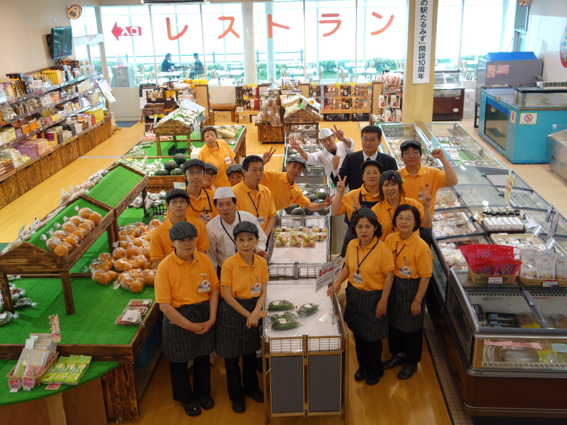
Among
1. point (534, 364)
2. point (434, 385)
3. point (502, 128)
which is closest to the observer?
point (534, 364)

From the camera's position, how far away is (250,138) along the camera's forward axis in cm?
1433

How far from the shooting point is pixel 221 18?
1714 centimetres

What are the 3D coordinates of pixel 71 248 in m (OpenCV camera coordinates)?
(-1.83, 0.31, 4.43)

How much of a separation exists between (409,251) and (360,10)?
1466 centimetres

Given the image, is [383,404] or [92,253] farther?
[92,253]

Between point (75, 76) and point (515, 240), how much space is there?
38.4 ft

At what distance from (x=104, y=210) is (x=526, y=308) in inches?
161

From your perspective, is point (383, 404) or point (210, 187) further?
point (210, 187)

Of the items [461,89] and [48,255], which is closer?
[48,255]

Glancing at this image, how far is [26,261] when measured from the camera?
431 cm

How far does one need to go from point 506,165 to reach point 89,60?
41.6 feet

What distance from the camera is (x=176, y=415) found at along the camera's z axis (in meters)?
4.26

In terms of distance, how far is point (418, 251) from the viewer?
4.07 meters

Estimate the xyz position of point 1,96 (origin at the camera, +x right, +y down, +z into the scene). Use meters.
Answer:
(-5.30, -2.18, 9.66)

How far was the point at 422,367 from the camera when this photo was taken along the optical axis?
187 inches

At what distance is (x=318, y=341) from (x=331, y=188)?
431 centimetres

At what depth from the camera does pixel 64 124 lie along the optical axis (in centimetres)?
1246

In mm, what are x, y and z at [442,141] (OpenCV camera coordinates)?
(2665, -1193, 8557)

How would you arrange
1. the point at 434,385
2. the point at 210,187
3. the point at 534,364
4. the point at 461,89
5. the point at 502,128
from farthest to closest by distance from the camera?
the point at 461,89, the point at 502,128, the point at 210,187, the point at 434,385, the point at 534,364

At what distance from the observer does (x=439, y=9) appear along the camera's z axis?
663 inches

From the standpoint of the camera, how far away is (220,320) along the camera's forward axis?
13.5 ft

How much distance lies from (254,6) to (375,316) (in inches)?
590
